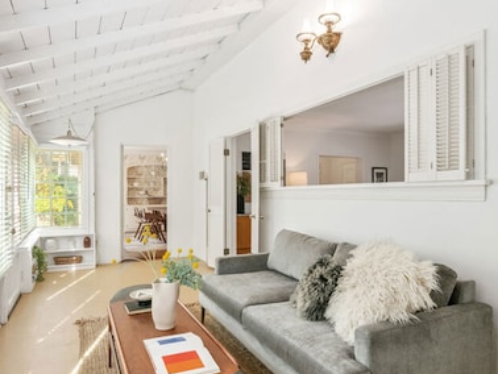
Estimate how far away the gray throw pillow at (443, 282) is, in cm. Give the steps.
Endpoints: (443, 264), (438, 307)
Real size: about 23.3 cm
Apparent size = sqrt((443 - 438)^2 + (307 - 264)^2) = 43 px
Focal length: about 370 px
Depth = focal length * real size / apparent size = 370 * 23.3 / 43 = 200.5 cm
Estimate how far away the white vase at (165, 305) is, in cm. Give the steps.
Endpoints: (166, 280), (160, 331)
Real size: about 29.9 cm
Apparent size = sqrt((166 - 160)^2 + (331 - 280)^2) = 51 px
Depth = focal length * real size / apparent size = 370 * 29.9 / 51 = 216.9 cm
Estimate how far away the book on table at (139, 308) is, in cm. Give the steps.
Endpoints: (125, 308), (151, 304)
Real size: about 17.6 cm
Apparent size = sqrt((151 - 125)^2 + (308 - 304)^2) = 26 px
Depth = focal length * real size / apparent size = 370 * 17.6 / 26 = 250.5 cm
